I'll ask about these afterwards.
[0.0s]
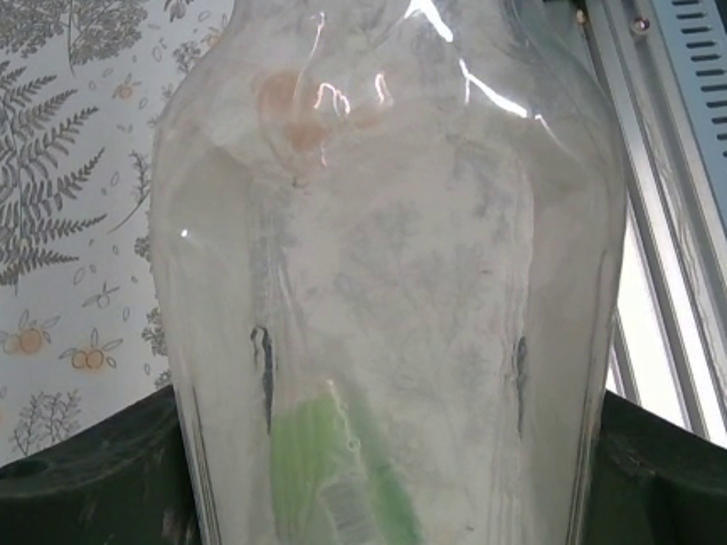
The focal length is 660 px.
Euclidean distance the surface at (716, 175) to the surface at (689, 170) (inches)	0.6
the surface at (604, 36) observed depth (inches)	15.8
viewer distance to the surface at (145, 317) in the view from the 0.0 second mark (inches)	13.9
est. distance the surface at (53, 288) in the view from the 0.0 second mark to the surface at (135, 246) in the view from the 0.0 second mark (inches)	1.9
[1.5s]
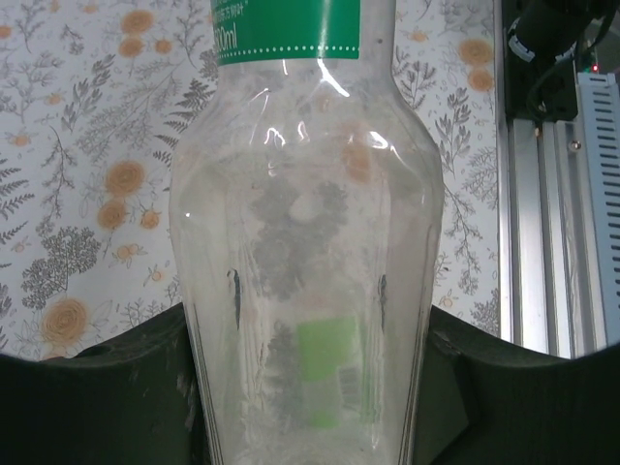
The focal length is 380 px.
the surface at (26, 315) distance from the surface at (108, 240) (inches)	3.7
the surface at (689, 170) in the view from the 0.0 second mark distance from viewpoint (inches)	14.5
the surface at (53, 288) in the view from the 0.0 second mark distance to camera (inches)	14.2
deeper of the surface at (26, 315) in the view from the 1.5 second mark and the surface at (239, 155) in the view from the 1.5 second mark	surface at (26, 315) in the view from the 1.5 second mark
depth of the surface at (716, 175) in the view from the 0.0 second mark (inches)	14.4
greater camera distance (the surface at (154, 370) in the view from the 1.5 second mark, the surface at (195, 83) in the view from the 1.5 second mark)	surface at (195, 83) in the view from the 1.5 second mark
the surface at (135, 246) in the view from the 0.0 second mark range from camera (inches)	14.4
